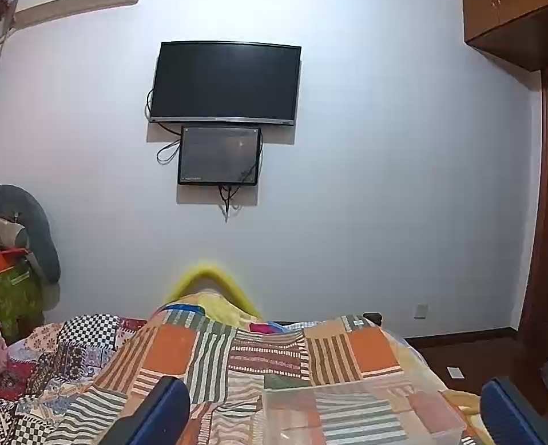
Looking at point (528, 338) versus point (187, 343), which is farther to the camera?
point (528, 338)

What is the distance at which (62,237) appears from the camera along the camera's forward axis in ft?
5.466

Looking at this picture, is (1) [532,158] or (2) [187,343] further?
(1) [532,158]

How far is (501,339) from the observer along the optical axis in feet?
6.660

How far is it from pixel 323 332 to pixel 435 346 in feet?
4.697

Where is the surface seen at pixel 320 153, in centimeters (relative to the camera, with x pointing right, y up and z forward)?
(23.1, 36.3, 180.8)

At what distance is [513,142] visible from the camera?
194.4cm

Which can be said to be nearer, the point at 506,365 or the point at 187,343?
the point at 187,343

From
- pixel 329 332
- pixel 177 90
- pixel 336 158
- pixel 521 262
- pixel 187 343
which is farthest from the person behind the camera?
pixel 521 262

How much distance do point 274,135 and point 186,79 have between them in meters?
0.542

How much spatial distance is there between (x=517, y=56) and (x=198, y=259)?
2.387 metres

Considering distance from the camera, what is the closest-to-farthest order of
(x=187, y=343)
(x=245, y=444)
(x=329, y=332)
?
(x=245, y=444)
(x=187, y=343)
(x=329, y=332)

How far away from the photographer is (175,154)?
171.9 centimetres

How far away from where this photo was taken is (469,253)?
6.480 ft

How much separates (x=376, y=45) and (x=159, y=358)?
187.3 centimetres

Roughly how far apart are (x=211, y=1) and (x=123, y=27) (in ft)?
1.628

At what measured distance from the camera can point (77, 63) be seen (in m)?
1.601

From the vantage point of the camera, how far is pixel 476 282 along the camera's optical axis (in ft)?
6.571

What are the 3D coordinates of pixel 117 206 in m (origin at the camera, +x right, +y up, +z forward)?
(-0.814, 0.106, 1.702)

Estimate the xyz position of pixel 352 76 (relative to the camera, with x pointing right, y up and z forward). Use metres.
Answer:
(0.395, 0.811, 1.785)

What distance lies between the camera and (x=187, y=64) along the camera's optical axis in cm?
160.7

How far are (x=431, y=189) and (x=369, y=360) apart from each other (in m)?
1.404

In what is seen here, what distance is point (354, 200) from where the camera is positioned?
185.3cm
